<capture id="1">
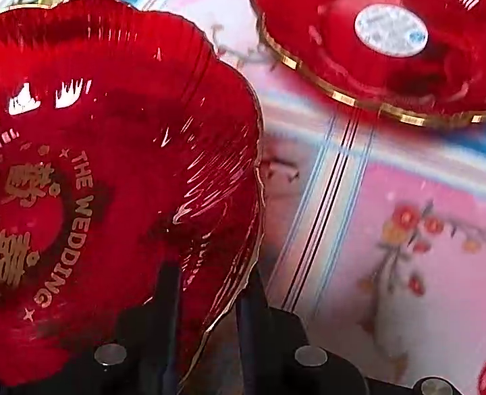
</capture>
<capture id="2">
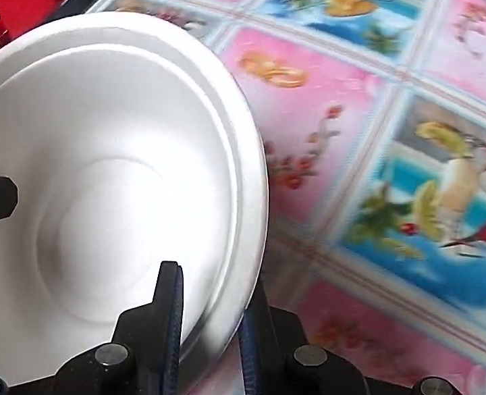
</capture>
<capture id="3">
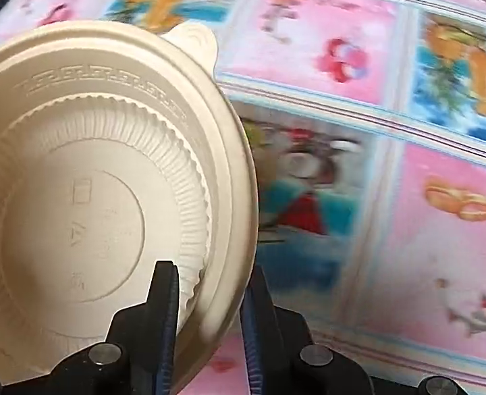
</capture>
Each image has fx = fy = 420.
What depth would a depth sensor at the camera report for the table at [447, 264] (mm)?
~234 mm

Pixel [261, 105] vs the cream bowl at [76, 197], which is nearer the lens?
the cream bowl at [76, 197]

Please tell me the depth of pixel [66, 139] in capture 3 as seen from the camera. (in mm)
~161 mm

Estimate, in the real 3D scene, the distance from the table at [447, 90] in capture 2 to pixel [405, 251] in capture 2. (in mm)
~130 mm

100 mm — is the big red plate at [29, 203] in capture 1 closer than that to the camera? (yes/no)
no

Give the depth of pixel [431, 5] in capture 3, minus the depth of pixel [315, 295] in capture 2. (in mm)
94 mm

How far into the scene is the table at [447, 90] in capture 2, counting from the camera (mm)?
~275 mm

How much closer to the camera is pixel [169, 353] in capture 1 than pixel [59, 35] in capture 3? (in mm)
56 mm

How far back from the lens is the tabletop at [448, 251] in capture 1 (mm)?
~158 mm

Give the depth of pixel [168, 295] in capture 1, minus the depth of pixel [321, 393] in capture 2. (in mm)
25 mm

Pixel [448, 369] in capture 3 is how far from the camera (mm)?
~208 mm

